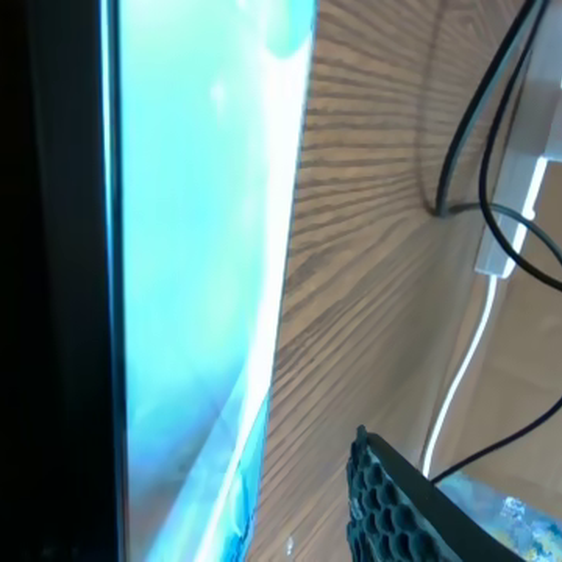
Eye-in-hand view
What three-part shift, in the hand's frame, reaches the socket located at (554, 108)? Use cm. No need to be exact.
24 centimetres right, 3 centimetres up, 30 centimetres forward
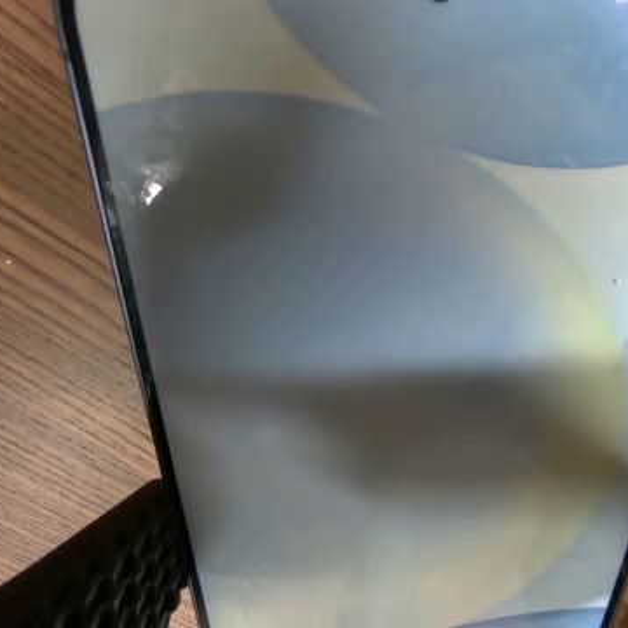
What three-part shift, in the hand's frame, reaches the phone located at (410, 262)? Use cm. No need to be exact.
0 centimetres right, 5 centimetres up, 1 centimetre back
